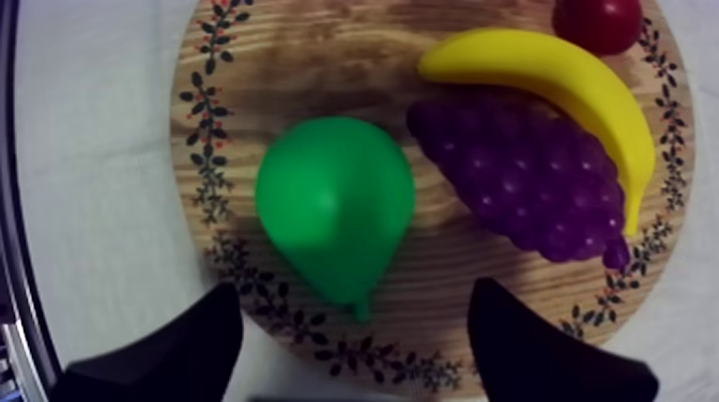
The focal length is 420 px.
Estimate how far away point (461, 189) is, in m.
0.173
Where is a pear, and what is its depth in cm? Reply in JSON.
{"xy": [337, 209], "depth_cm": 14.4}
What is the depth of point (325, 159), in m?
0.144
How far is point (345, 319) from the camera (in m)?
0.194
